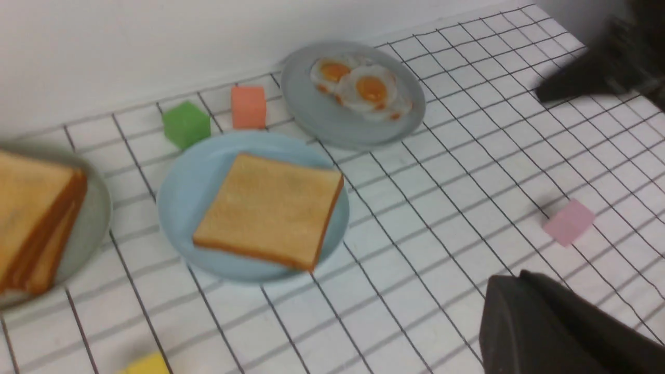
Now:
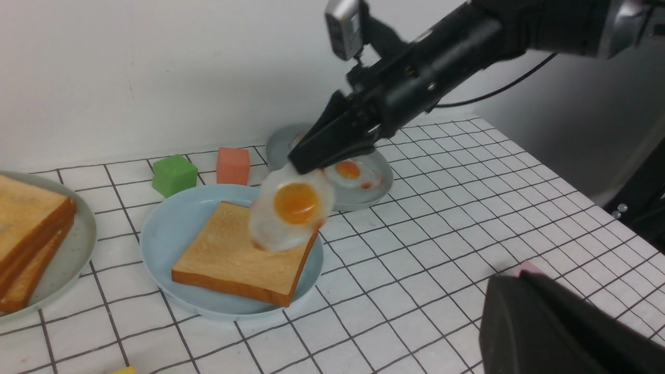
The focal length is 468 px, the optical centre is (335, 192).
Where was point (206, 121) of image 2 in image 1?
[216, 54]
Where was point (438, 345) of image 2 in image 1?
[470, 298]
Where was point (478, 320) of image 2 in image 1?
[514, 266]
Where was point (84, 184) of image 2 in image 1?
[95, 139]
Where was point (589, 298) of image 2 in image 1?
[639, 231]
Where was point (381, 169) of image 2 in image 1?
[411, 92]
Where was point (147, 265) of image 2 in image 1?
[166, 232]
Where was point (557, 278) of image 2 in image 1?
[603, 211]
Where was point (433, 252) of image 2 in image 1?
[469, 189]
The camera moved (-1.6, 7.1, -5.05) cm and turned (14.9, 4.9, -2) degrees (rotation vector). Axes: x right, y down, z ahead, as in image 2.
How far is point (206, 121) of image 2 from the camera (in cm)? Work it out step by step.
In image 1: (216, 54)
Lens distortion: small
With the camera's turn undone = (216, 54) rotated by (-14.9, -4.9, 2) degrees = (181, 173)
Shift in y = 173 - 121 = 52 px
Pixels from centre = 173 - 192 = -19 px
Depth = (focal length * move down - pixels from centre * move ahead) / shift = (468 * 7.1 - (-19) * (-5.05)) / 52 = (3322.8 - 95.95) / 52 = 3226.85 / 52 = 62.1 cm
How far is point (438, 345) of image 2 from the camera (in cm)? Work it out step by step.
In image 1: (470, 298)
Lens distortion: small
With the camera's turn undone = (470, 298) rotated by (-14.9, -4.9, 2) degrees = (432, 438)
Shift in y = 438 - 345 = 93 px
Pixels from centre = 438 - 192 = 246 px
Depth = (focal length * move down - pixels from centre * move ahead) / shift = (468 * 7.1 - 246 * (-5.05)) / 93 = (3322.8 - (-1242.3)) / 93 = 4565.1 / 93 = 49.1 cm
